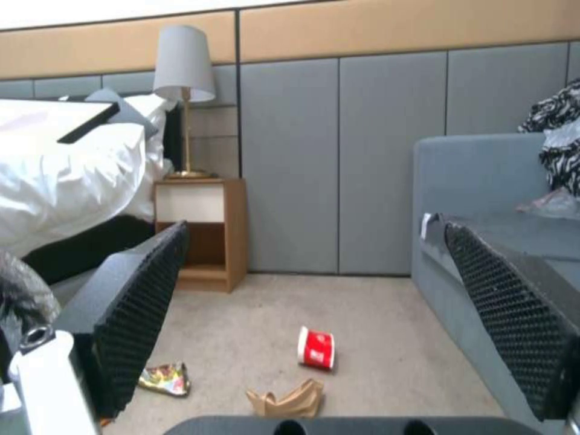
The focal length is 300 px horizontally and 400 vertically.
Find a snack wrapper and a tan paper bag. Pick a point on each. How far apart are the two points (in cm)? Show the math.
Snack wrapper: at (164, 379), depth ≈ 80.4 cm
Tan paper bag: at (287, 400), depth ≈ 64.7 cm
Gap in the image plane ≈ 33.6 cm
Depth gap = 80.4 − 64.7 = 15.7 cm
Total distance = √(gap in the image plane² + depth gap²) = √(33.6² + 15.7²) = 37.1 cm
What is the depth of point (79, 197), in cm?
101.0
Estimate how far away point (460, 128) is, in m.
1.512
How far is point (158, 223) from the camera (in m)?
1.482
